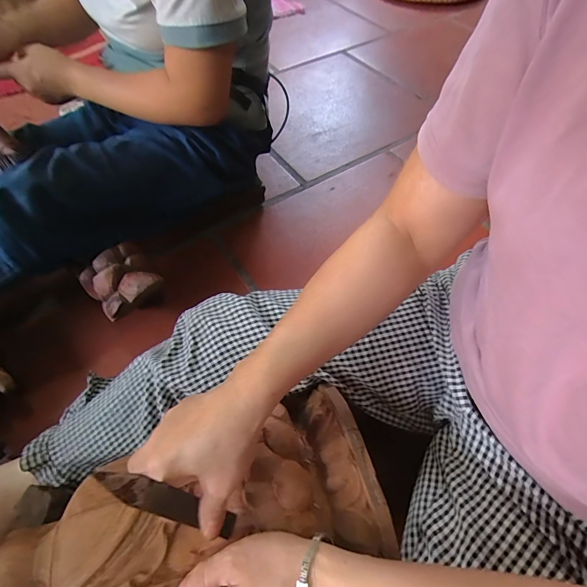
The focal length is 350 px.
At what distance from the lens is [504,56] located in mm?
194

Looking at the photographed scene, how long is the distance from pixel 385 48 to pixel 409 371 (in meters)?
1.399

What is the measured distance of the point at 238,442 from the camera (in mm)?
250

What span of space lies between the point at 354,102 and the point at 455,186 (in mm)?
978

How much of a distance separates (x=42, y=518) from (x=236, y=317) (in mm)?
296

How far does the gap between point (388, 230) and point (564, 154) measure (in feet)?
0.447

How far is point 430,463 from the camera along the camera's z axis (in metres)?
0.391

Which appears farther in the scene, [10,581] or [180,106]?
[180,106]

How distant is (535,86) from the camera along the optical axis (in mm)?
181

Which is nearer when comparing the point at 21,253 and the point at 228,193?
the point at 21,253

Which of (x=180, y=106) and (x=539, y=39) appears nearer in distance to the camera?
(x=539, y=39)

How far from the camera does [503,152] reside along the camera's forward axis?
211mm

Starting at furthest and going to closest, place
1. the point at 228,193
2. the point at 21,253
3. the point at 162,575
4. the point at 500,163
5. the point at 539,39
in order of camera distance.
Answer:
the point at 228,193 > the point at 21,253 > the point at 162,575 > the point at 500,163 > the point at 539,39

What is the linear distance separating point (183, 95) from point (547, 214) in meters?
0.500

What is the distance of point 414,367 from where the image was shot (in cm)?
40.8

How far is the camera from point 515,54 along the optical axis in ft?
0.615

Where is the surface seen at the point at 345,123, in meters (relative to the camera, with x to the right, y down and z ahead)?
(0.152, -0.493, 1.009)

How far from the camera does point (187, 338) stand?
435 mm

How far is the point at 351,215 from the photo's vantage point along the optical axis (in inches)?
31.57

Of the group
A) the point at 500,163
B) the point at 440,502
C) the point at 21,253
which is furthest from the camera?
the point at 21,253

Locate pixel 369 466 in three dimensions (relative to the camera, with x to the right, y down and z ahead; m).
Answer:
(0.068, 0.156, 0.315)

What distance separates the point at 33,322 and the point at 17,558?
17.69 inches

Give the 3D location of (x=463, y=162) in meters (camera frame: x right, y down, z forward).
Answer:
(0.116, -0.090, 0.238)
